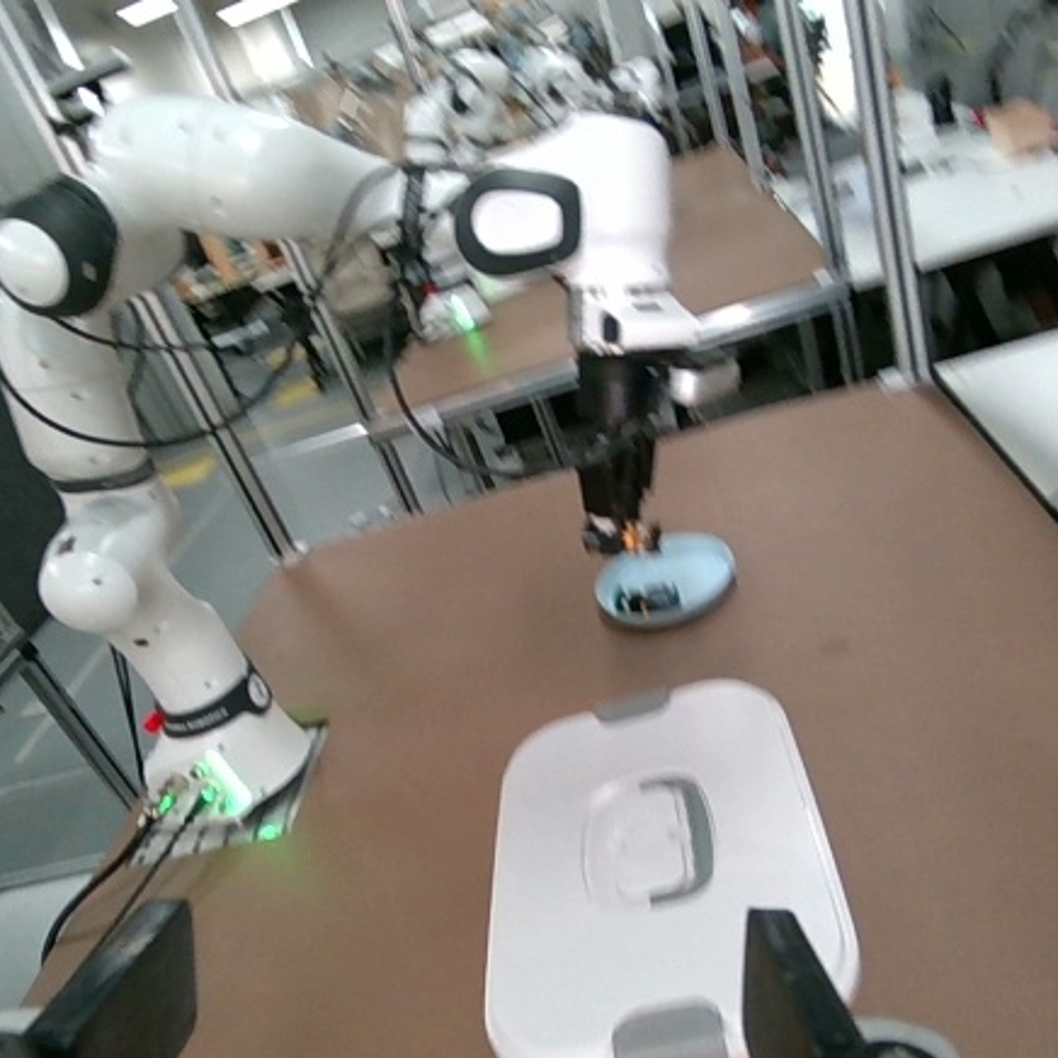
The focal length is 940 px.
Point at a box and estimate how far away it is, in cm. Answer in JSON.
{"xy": [661, 814], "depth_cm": 69.4}
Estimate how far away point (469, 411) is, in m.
2.33
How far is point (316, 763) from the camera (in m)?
1.19
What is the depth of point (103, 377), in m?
0.87
